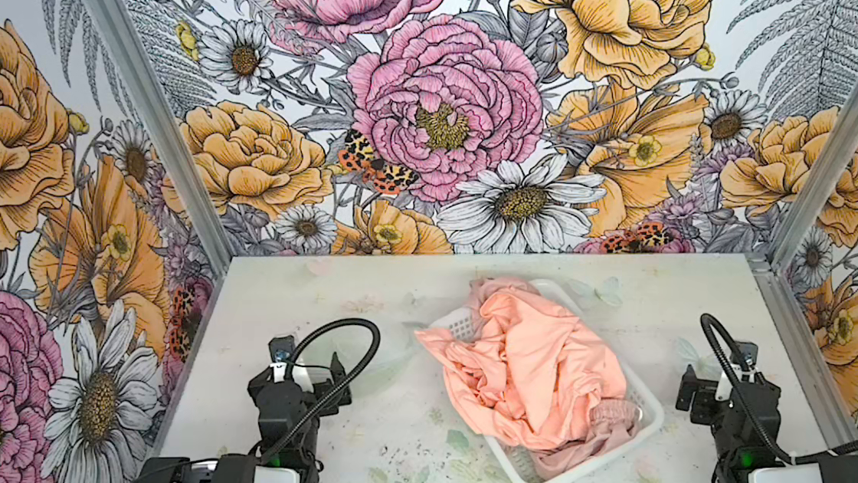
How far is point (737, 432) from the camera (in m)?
0.75
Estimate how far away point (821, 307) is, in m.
1.14
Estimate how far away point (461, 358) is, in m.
0.92
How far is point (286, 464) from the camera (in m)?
0.75
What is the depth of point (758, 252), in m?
1.28
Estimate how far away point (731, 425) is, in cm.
75.7
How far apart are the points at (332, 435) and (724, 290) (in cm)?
81.7
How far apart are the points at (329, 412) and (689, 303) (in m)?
0.73
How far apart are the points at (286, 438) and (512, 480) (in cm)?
31.5
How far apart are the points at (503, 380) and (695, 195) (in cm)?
58.3
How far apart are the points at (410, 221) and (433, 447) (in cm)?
48.1
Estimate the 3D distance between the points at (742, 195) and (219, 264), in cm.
109.5
